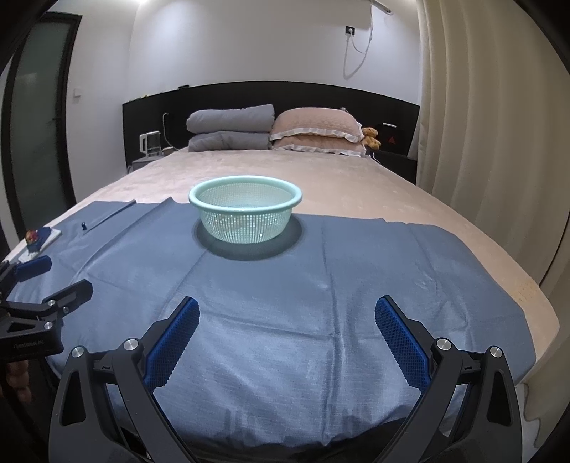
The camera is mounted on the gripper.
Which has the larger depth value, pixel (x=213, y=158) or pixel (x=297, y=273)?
pixel (x=213, y=158)
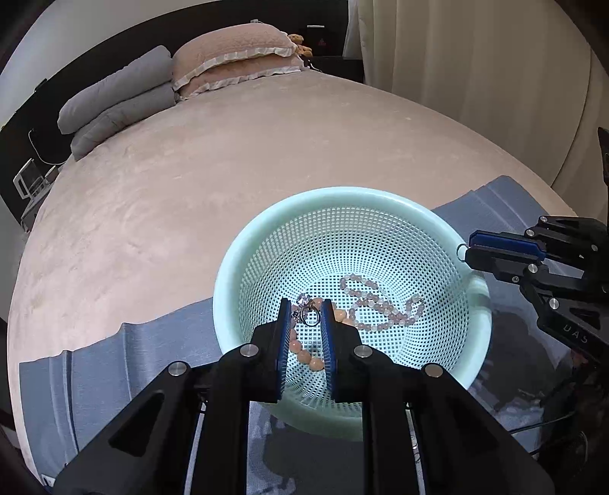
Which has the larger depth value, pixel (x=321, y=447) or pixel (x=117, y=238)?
pixel (x=117, y=238)
